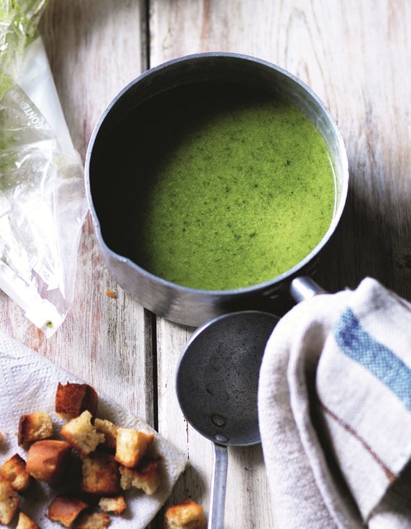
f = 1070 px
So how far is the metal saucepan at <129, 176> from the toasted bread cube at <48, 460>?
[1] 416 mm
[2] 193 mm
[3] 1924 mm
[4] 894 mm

[2]

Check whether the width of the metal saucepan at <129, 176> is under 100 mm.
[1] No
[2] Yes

[1]

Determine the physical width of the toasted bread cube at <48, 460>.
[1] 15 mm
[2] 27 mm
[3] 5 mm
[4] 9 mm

[2]

